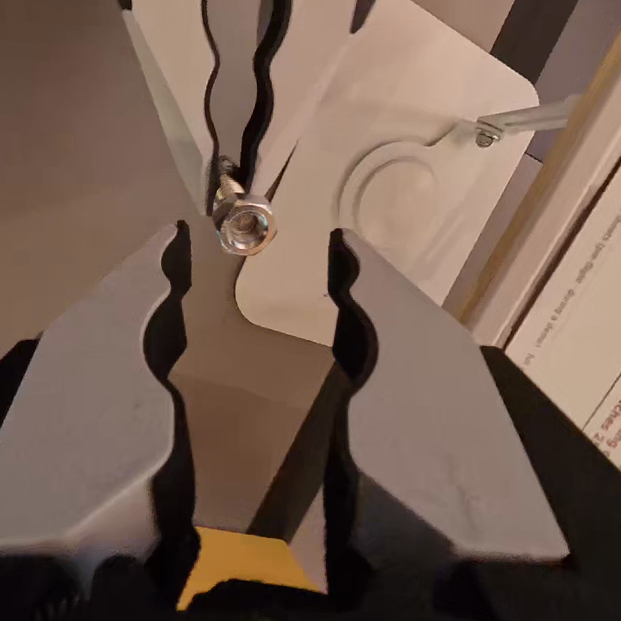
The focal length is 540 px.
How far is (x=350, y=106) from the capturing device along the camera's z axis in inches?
13.34

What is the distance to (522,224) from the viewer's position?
22.0 centimetres

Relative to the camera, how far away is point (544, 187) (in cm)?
21.8

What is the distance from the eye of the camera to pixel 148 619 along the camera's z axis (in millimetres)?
52

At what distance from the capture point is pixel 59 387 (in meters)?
0.081

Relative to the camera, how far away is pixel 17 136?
0.273 metres

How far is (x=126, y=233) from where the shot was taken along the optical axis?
12.50 inches

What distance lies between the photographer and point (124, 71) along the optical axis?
0.281 meters
